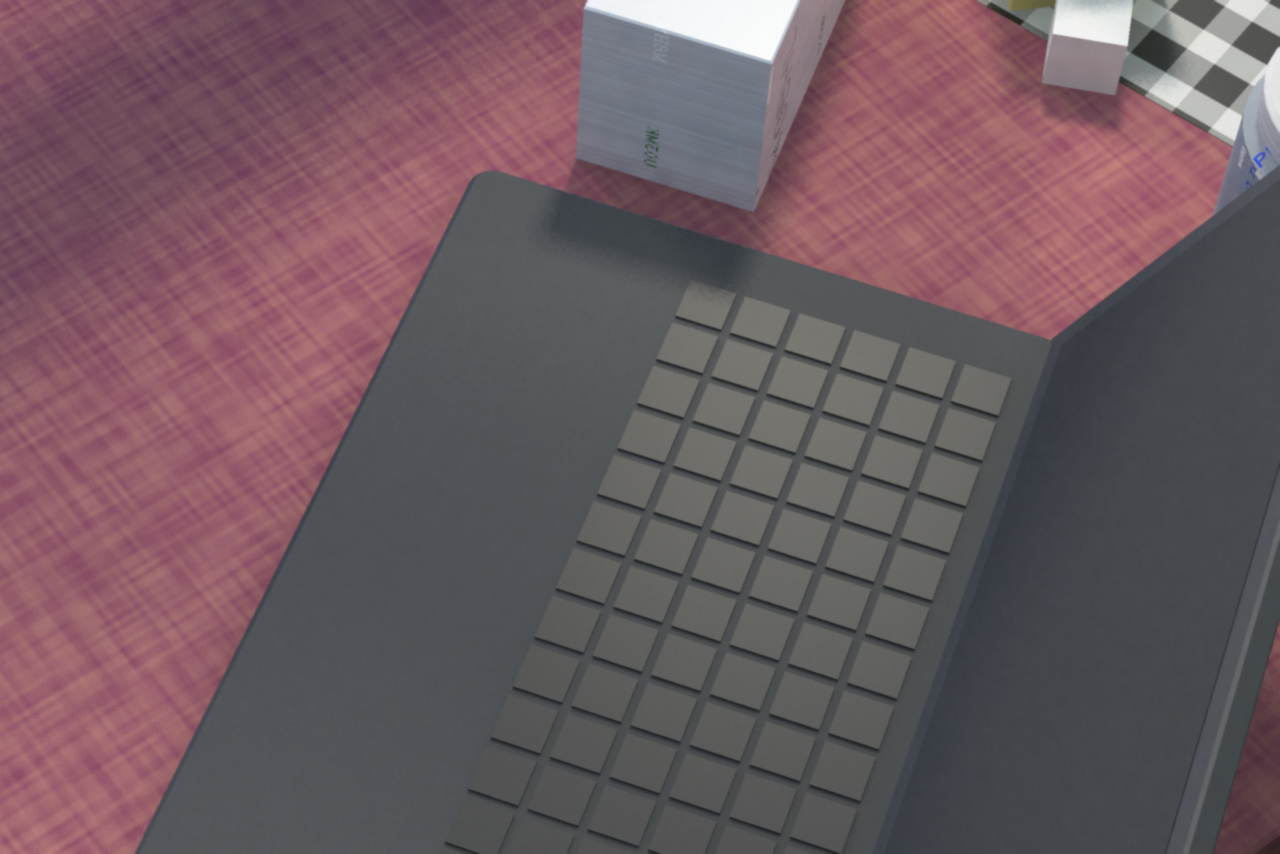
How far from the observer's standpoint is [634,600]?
3.431ft

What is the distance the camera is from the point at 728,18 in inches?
43.34

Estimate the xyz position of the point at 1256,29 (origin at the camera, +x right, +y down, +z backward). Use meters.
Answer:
(0.222, -0.143, -1.214)

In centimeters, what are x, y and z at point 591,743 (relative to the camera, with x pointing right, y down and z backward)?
(-1.5, 9.5, -101.6)

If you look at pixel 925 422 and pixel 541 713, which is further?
pixel 925 422

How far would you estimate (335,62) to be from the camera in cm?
118.4

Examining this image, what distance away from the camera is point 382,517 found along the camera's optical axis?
106.0 cm

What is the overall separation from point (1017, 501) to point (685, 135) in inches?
6.98

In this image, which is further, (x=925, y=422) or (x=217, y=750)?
(x=925, y=422)

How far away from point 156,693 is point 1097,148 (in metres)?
0.385

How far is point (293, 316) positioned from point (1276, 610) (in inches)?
15.37

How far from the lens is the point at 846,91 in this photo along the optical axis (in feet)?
3.898

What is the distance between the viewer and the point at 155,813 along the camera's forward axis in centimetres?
99.8

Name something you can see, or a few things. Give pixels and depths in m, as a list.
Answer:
- block [1087,44]: 1.174 m

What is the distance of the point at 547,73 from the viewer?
1186 mm

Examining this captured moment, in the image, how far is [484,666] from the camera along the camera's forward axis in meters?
1.031

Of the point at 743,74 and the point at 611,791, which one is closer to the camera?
the point at 611,791
